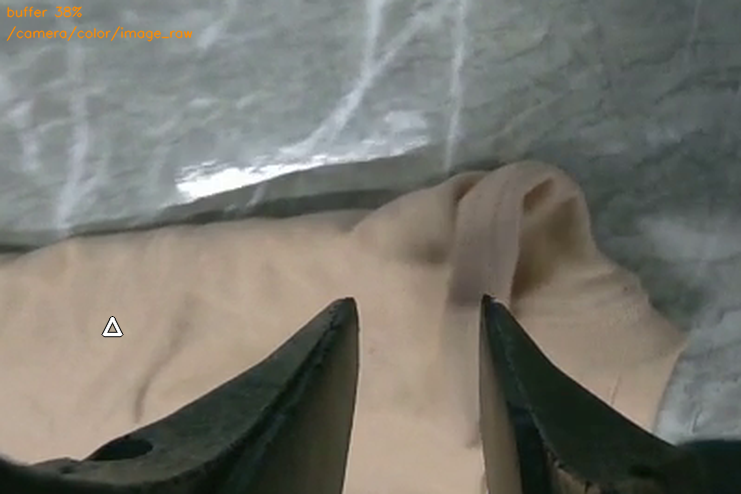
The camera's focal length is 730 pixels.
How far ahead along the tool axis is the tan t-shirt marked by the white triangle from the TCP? 3.2cm.
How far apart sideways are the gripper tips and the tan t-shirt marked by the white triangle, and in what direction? Left by 9.1cm.
